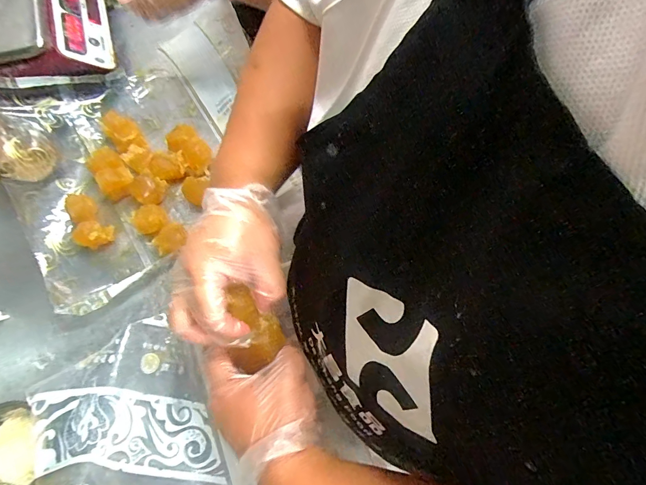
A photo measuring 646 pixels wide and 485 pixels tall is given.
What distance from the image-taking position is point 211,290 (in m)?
0.273

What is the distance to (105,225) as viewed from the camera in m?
0.542

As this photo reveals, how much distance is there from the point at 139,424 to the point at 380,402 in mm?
404

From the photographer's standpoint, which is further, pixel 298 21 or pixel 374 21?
pixel 298 21

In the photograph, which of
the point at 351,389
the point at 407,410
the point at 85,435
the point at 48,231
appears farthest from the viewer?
the point at 48,231

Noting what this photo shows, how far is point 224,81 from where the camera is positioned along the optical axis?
0.638 m

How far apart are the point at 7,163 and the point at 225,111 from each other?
13.25 inches

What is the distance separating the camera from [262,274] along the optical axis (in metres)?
0.296

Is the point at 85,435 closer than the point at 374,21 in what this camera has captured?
No

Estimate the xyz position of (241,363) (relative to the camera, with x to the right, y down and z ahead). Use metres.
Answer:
(-0.074, 0.109, 0.313)

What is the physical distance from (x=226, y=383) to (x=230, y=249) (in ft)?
0.389

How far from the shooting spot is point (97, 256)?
554mm

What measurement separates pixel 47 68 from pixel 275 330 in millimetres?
590

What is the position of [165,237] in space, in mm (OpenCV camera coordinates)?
(-243, -7, 536)

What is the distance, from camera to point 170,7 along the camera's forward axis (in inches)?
20.98

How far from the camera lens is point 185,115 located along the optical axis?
631mm

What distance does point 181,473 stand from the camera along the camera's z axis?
460 millimetres

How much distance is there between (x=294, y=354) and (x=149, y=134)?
50.2 cm

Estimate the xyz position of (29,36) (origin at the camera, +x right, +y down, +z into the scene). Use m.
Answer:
(-0.499, -0.351, 0.593)

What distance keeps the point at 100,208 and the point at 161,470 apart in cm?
39.7

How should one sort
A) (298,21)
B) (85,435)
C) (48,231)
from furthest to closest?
1. (48,231)
2. (85,435)
3. (298,21)

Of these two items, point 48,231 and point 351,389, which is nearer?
point 351,389

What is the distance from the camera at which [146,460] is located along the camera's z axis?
0.461m
